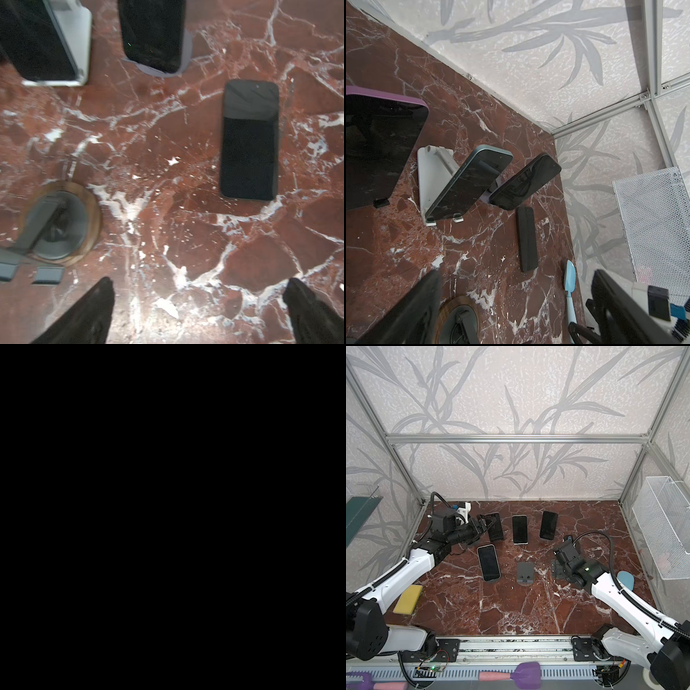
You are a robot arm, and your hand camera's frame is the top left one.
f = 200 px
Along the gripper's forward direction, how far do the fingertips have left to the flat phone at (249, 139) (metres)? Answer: About 0.178 metres.
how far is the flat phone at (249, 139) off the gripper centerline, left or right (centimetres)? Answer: Just about 6.9 centimetres to the right.
